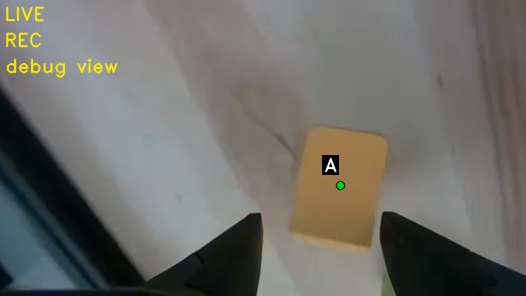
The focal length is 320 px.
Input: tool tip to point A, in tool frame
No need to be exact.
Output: Should be 8 mm right, 9 mm up and 16 mm forward.
